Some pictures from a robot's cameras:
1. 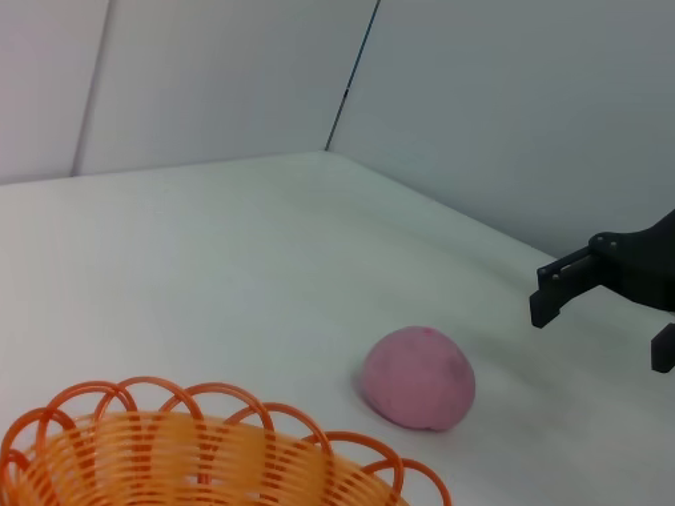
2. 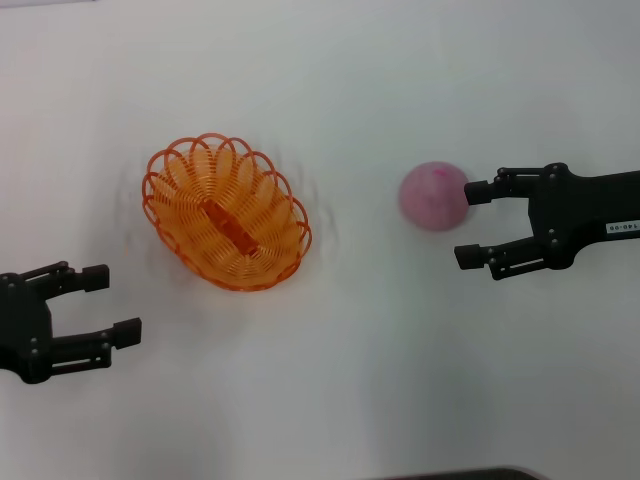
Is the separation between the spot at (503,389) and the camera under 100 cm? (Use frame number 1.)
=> Yes
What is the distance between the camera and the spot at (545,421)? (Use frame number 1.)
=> 52.0 cm
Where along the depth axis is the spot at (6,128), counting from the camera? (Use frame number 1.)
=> 54.8 cm
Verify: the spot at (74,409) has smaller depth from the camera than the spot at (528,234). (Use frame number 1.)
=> Yes
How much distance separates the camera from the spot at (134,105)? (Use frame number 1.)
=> 64.1 cm
